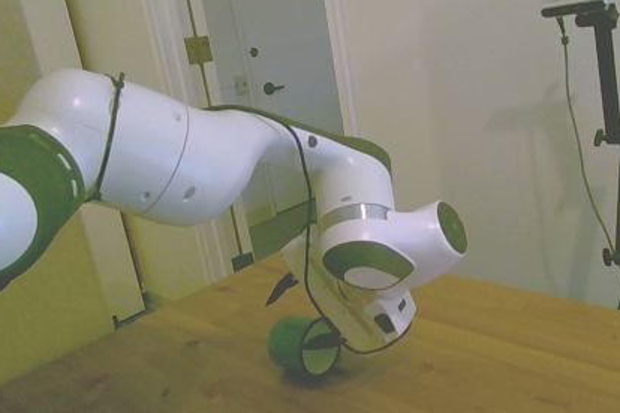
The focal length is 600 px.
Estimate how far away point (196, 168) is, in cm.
49.6
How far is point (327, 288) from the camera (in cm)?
81.9
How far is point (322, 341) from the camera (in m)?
0.88
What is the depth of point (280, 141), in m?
0.63
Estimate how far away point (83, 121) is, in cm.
43.8
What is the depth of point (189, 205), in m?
0.51
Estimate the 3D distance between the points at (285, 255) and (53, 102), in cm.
43.8
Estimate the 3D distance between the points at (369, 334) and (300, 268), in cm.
13.2
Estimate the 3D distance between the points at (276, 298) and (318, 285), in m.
0.10
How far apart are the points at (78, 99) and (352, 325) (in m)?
0.50
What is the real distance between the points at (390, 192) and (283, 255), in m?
0.21
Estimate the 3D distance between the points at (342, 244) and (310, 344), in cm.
30.4
